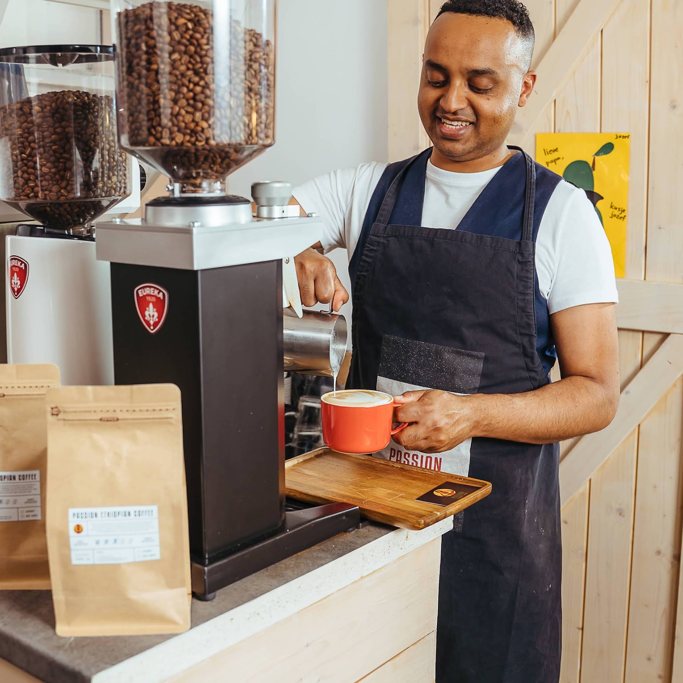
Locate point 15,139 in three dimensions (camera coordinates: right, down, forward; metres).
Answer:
(-0.41, -0.25, 1.11)

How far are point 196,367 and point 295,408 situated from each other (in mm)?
1235

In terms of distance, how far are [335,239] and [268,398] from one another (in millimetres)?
1107

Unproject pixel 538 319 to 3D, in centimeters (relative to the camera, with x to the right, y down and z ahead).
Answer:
(36, -4, 168)

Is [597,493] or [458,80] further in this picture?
[597,493]

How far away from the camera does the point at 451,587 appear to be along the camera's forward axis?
5.52 ft

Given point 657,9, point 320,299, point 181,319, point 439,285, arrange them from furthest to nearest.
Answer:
point 657,9 → point 439,285 → point 320,299 → point 181,319

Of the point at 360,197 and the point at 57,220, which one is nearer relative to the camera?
the point at 57,220

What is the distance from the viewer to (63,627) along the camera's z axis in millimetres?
825

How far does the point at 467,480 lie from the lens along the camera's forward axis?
124cm

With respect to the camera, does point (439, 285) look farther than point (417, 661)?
Yes

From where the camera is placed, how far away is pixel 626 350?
86.5 inches

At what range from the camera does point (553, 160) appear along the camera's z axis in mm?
2205

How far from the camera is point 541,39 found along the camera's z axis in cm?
218

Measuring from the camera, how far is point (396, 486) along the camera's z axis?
120 centimetres

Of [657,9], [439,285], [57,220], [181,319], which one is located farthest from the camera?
[657,9]

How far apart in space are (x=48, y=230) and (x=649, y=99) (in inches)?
57.4

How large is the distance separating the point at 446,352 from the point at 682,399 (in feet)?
2.40

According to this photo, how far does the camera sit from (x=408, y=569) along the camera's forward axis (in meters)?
1.12

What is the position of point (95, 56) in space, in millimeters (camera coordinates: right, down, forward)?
(-311, -359, 1122)

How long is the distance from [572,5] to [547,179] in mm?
648

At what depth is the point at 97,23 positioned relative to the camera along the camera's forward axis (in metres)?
3.47

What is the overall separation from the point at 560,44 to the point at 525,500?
43.1 inches
